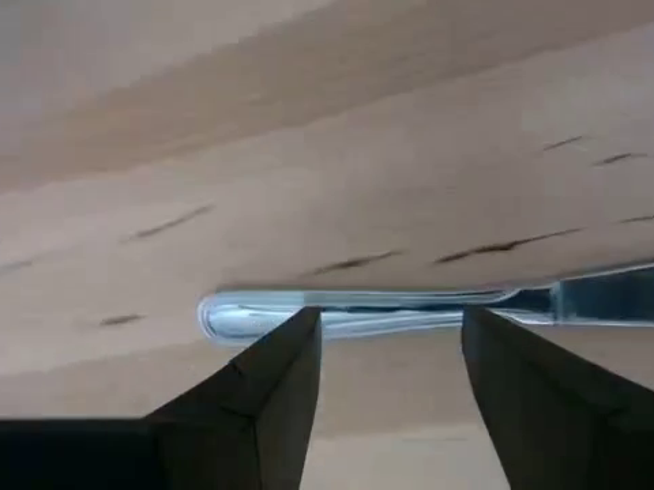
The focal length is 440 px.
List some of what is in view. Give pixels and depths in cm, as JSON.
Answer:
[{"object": "silver knife", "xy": [566, 302], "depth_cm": 12.5}]

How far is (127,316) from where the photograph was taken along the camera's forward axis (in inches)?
6.80

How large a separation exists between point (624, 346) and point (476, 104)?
83mm

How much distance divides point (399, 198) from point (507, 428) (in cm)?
7.2

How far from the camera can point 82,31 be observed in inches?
5.93

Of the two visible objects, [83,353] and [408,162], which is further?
[83,353]

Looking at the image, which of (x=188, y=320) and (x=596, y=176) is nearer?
(x=596, y=176)

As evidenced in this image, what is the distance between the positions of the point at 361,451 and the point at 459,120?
11.7 cm

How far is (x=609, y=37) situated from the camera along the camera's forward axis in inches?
4.30

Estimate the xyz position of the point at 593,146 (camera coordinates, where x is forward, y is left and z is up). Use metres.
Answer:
(0.116, -0.072, 0.027)

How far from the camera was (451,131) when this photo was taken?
125 mm

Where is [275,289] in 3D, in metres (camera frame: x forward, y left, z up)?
(0.152, 0.017, -0.015)

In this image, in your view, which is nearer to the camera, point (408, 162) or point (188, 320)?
point (408, 162)

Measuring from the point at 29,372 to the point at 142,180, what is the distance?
0.107m

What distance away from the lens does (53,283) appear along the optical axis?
0.179 meters

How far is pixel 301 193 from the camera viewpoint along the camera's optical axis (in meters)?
0.142

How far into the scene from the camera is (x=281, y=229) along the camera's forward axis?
14.7 cm

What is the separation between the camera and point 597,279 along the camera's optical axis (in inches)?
4.80
